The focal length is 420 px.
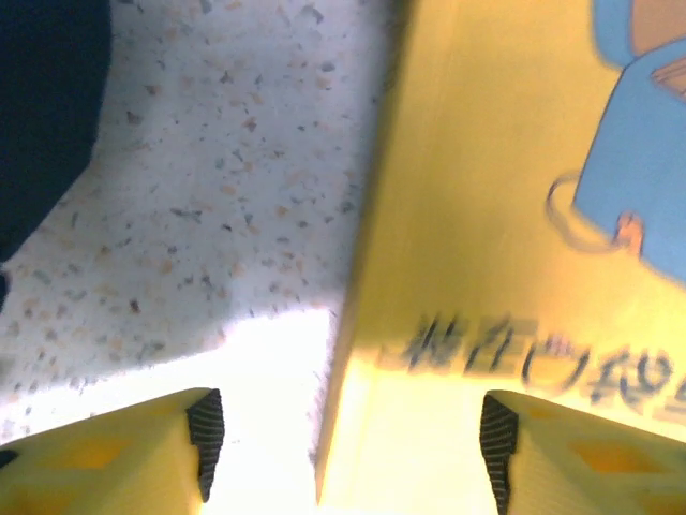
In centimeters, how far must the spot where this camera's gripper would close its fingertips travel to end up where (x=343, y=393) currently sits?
1.9

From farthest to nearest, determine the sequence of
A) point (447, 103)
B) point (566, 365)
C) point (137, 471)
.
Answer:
point (566, 365), point (447, 103), point (137, 471)

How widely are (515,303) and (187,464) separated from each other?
83 mm

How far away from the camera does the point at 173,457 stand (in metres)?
0.071

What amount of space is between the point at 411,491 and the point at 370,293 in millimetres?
75

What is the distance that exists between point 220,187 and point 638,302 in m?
0.112

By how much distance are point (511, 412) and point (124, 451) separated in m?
0.067

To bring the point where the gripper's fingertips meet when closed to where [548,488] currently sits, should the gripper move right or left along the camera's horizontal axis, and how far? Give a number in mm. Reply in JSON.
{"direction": "right", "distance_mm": 30}

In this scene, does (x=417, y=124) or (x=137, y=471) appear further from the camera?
(x=417, y=124)

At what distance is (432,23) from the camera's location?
0.274 ft

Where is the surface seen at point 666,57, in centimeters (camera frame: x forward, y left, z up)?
(9.0, -7.0, 4.3)

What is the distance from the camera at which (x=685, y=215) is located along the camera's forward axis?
0.334ft

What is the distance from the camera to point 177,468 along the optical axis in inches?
2.85

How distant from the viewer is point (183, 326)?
0.338ft

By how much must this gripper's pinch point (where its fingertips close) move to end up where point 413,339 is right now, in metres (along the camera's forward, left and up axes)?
(0.014, -0.017, 0.013)

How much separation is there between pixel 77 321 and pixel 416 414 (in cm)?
9.1

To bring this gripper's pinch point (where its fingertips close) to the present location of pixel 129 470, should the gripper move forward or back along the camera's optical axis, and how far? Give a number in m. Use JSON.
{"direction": "back", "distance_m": 0.034}

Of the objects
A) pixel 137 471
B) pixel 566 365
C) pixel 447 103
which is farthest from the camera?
pixel 566 365

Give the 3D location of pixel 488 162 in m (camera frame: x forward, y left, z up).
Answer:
(0.095, -0.033, 0.021)

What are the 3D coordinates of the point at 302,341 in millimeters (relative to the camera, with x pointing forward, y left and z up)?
(111, 11, -23)

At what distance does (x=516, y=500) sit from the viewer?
7.5cm

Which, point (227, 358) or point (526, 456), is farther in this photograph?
point (227, 358)

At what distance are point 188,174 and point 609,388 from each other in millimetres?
128

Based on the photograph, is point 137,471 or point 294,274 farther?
point 294,274

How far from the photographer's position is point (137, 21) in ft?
0.265

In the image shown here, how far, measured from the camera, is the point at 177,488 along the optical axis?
0.072 m

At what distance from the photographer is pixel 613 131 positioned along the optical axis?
9.5cm
